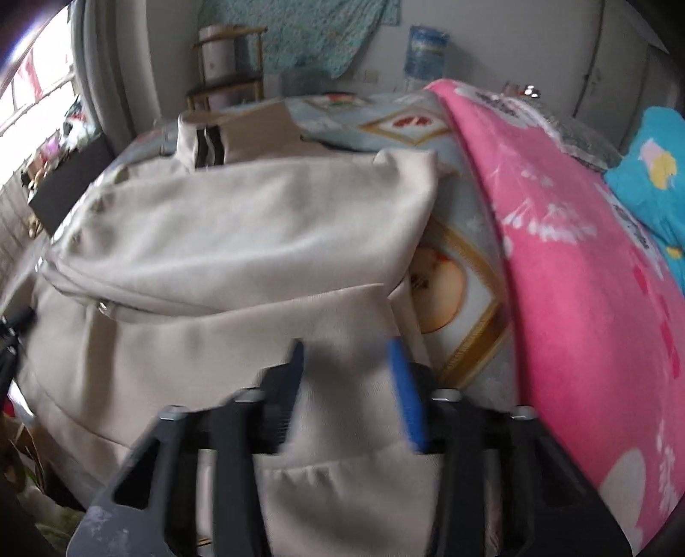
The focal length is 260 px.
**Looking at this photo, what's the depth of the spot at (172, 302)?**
15.0 cm.

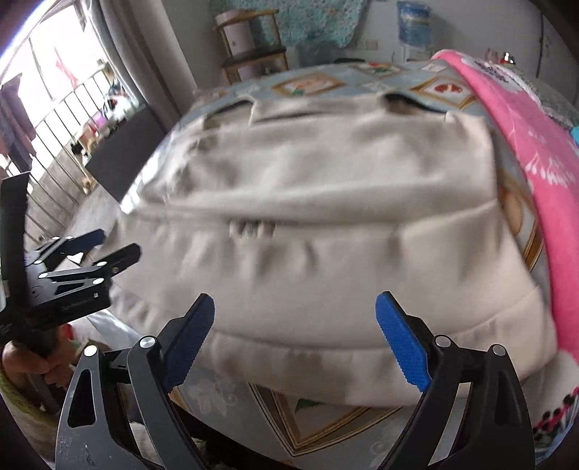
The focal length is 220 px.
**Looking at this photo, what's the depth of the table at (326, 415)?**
11.7 cm.

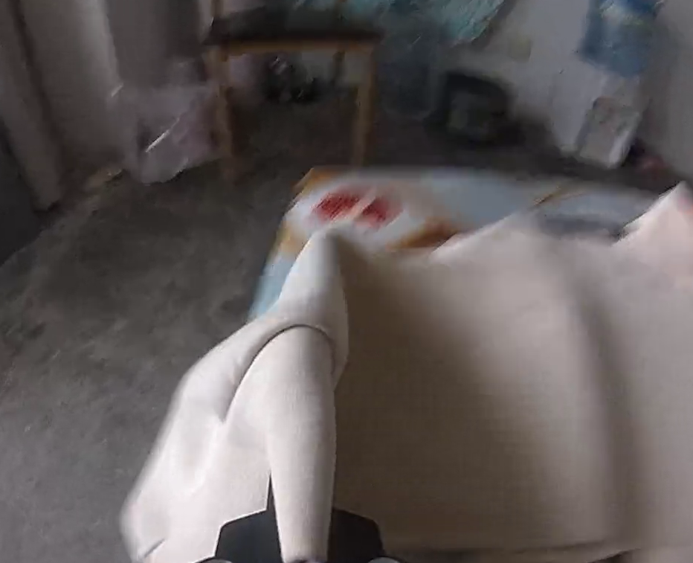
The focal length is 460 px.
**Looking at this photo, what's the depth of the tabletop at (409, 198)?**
36.7 cm.

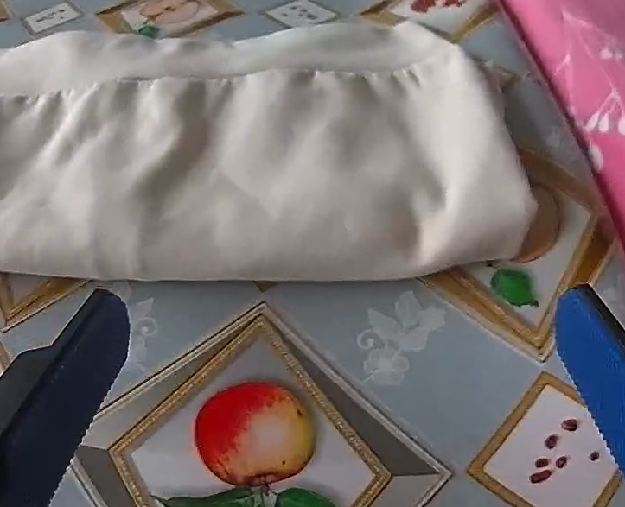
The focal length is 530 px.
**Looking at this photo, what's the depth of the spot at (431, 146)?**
34.0 cm.

